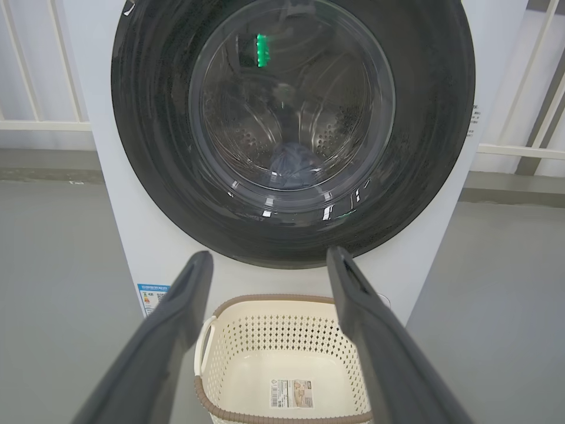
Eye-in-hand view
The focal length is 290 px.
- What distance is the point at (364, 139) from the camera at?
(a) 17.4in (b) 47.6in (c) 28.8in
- a
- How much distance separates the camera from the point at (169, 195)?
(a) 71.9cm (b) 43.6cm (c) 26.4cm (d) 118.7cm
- b
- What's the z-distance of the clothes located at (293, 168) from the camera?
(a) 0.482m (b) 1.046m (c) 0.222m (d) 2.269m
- a
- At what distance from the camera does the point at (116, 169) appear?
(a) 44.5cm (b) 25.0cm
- a
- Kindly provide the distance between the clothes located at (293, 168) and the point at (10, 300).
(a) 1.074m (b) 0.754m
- b
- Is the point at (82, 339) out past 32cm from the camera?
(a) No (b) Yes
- b
